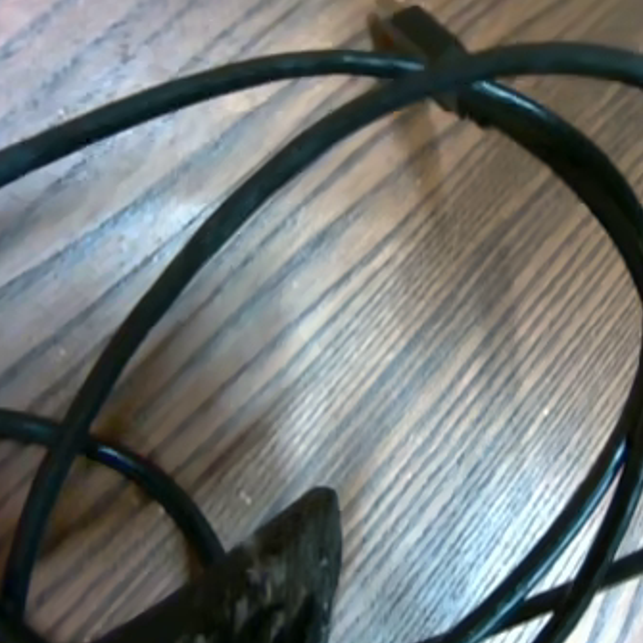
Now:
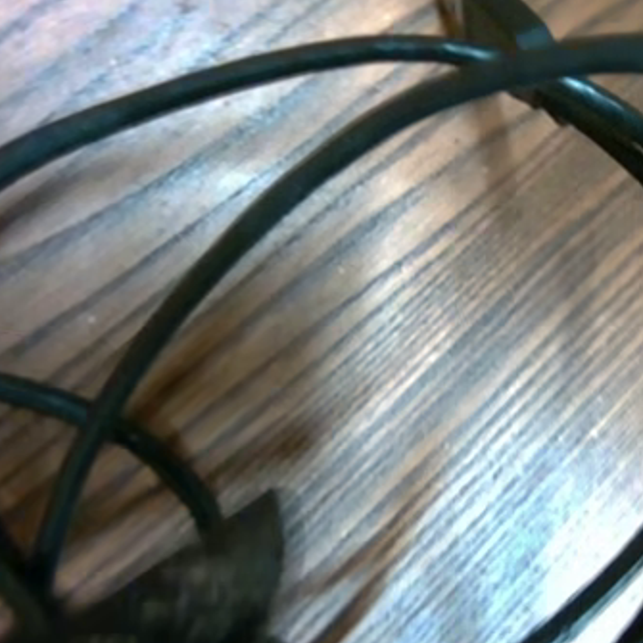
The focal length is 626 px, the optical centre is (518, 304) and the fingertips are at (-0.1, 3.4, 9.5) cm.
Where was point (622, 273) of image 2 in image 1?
[555, 263]
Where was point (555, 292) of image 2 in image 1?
[495, 287]
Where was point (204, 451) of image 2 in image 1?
[183, 463]
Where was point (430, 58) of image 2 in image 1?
[356, 73]
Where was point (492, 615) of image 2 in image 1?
[471, 592]
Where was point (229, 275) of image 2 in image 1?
[191, 292]
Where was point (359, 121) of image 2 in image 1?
[300, 137]
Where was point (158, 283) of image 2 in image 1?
[122, 312]
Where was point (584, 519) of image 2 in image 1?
[545, 494]
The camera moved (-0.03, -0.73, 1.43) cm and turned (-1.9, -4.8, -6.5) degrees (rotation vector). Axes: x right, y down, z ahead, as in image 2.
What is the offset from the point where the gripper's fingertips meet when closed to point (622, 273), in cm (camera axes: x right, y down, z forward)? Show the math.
Same point in image 1: (555, 263)
Lens distortion: small
Corrected for the turn = (555, 263) rotated by (1.9, 4.8, 6.5) degrees = (614, 249)
Disparity in y = 249 - 273 = -24 px
Pixels from centre = 249 - 304 = -55 px
Depth = (focal length * move down - pixels from centre * move ahead) / disparity = (626 * (-0.73) - (-55) * 1.43) / (-24) = (-456.98 - (-78.65)) / (-24) = -378.33 / (-24) = 15.8 cm
Right of the camera = (x - centre x) * depth / focal length = (622 - 518) * 15.8 / 626 = 2.6 cm
Down from the camera = (y - centre y) * depth / focal length = (273 - 304) * 15.8 / 626 = -0.8 cm
From the fingertips = (right, down, depth) - fingertips = (2.6, -0.8, 15.8) - (-0.1, 3.4, 9.5) = (2.7, -4.2, 6.3) cm
Between the fingers? no
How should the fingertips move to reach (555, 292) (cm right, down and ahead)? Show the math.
Same point in image 1: (495, 287)
Lens distortion: small
Corrected for the turn = (495, 287) rotated by (1.9, 4.8, 6.5) degrees = (551, 267)
Disparity in y = 267 - 292 = -25 px
Pixels from centre = 267 - 304 = -37 px
Depth = (focal length * move down - pixels from centre * move ahead) / disparity = (626 * (-0.73) - (-37) * 1.43) / (-25) = (-456.98 - (-52.91)) / (-25) = -404.07 / (-25) = 16.2 cm
Right of the camera = (x - centre x) * depth / focal length = (555 - 518) * 16.2 / 626 = 1.0 cm
Down from the camera = (y - centre y) * depth / focal length = (292 - 304) * 16.2 / 626 = -0.3 cm
From the fingertips = (right, down, depth) - fingertips = (1.0, -0.3, 16.2) - (-0.1, 3.4, 9.5) = (1.1, -3.7, 6.7) cm
Between the fingers? no
